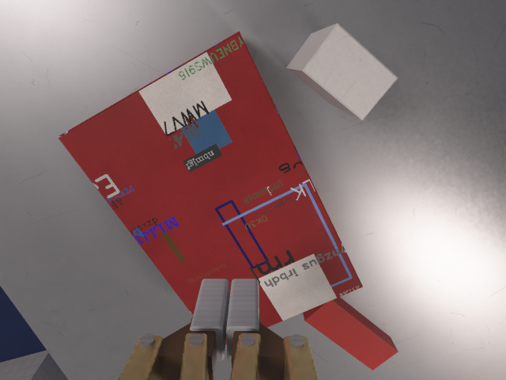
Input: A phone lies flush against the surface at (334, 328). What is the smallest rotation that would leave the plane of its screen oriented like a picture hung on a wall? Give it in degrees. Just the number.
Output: 90
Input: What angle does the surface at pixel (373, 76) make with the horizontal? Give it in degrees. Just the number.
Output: 0
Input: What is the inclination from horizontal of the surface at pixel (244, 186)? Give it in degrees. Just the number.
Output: 0
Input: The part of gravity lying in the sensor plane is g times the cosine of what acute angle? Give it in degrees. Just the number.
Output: 68
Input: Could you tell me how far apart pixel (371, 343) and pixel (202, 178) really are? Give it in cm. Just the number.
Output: 21
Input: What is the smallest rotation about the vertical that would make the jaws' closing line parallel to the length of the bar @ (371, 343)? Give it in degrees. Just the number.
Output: 42
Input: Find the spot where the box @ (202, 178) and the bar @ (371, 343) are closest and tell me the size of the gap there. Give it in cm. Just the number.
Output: 2
